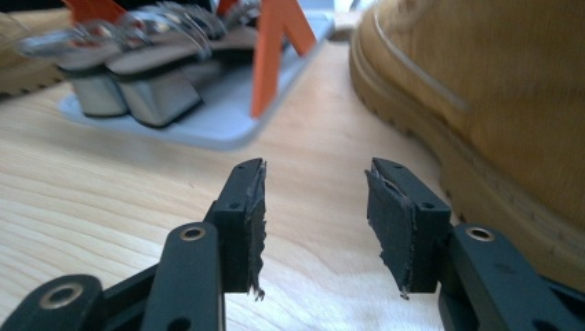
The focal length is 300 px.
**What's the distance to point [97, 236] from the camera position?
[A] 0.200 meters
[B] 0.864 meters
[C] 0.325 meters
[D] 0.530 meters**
[A] 0.200 meters

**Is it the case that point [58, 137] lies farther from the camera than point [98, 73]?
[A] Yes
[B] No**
[A] Yes

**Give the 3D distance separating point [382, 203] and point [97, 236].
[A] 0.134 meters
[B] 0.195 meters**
[B] 0.195 meters

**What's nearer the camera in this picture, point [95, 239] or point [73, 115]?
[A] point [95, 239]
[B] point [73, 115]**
[A] point [95, 239]

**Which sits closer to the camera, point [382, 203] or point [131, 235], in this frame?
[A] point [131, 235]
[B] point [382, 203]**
[B] point [382, 203]

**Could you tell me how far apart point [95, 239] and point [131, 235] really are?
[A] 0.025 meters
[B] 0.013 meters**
[A] 0.025 meters

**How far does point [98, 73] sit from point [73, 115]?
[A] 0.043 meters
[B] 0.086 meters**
[B] 0.086 meters

